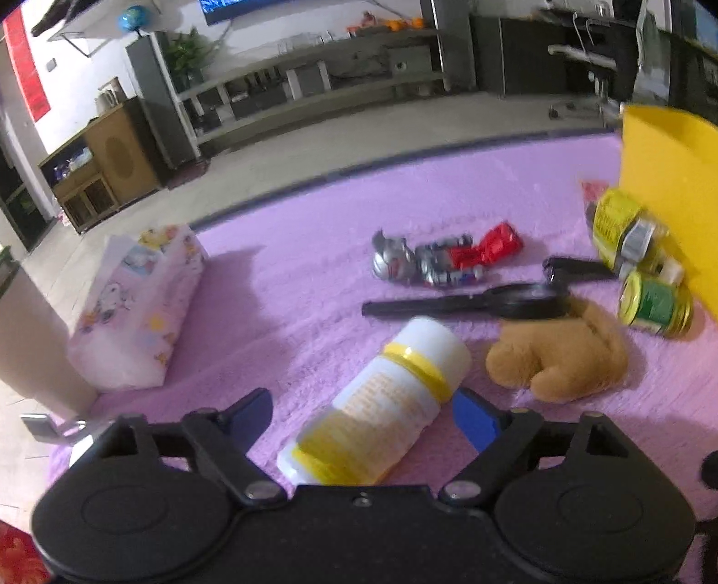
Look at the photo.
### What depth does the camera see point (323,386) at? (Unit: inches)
About 8.2 in

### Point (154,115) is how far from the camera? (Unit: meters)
About 1.642 m

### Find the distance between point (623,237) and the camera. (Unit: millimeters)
About 180 mm

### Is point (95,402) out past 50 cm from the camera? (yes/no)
No

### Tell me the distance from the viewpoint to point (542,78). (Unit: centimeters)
About 173.0 cm

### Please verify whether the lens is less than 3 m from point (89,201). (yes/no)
Yes

